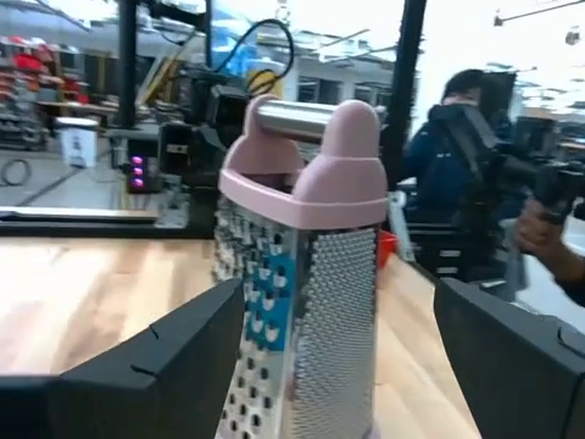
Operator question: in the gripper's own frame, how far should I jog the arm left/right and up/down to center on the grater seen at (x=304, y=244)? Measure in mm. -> left 12 millimeters, down 31 millimeters
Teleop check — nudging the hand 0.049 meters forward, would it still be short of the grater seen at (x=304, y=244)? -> yes
